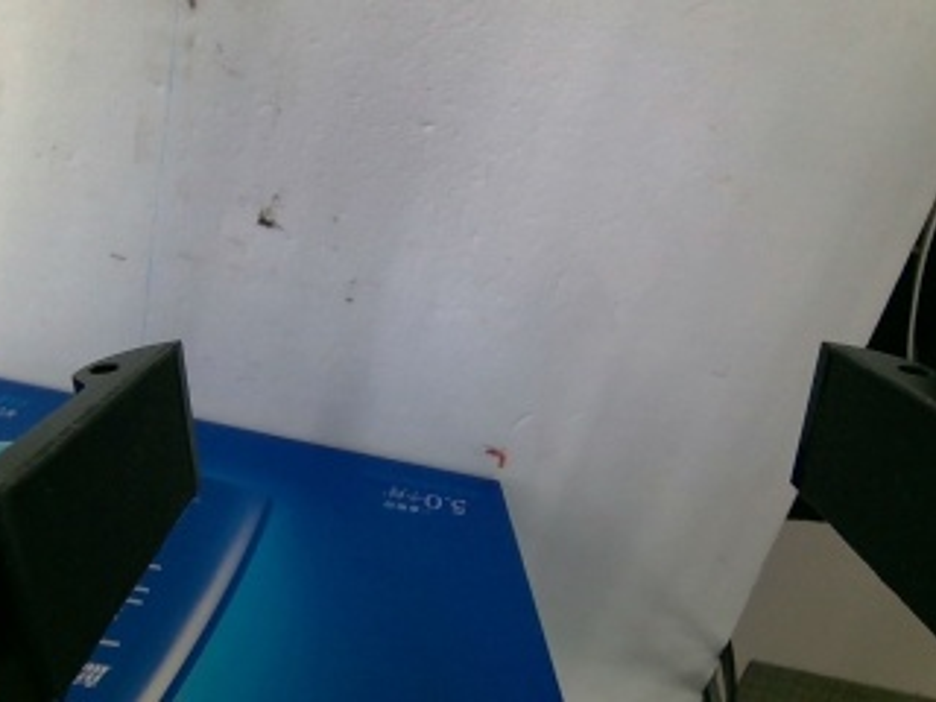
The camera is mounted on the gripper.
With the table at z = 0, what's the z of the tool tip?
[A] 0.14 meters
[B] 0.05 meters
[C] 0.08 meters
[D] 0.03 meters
[A]
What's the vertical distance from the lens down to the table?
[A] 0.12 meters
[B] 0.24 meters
[B]
